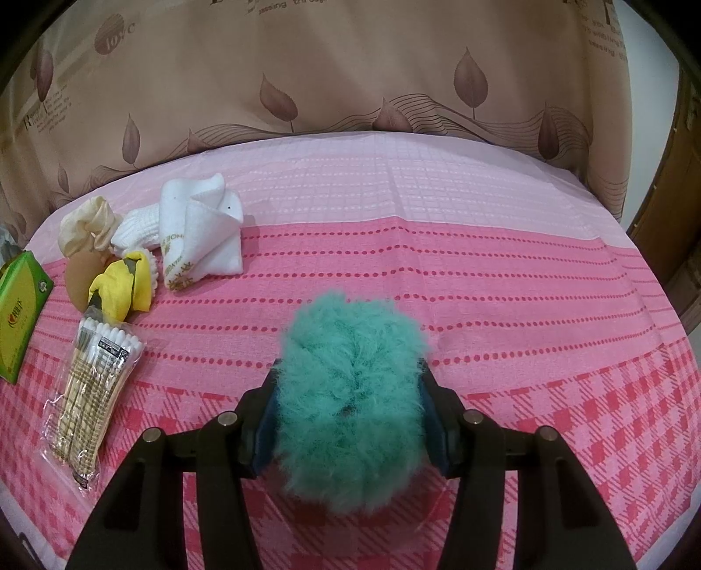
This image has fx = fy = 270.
Let me know the depth of the surface at 297,467. No need to be exact. Answer: From where the picture was taken, the surface at 297,467 is about 81 mm away.
Find the depth of the fluffy teal ball. No need to be exact. Answer: Along the camera's viewing axis, the fluffy teal ball is 92 mm out.
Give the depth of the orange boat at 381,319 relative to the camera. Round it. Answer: There isn't an orange boat in this view.
What is the depth value of the leaf-print curtain at 351,66? No need to be exact. Answer: The distance between the lens and the leaf-print curtain at 351,66 is 241 mm.
Looking at this photo, what's the depth of the pink checked cloth at 482,272? No need to be exact. Answer: Along the camera's viewing axis, the pink checked cloth at 482,272 is 162 mm out.
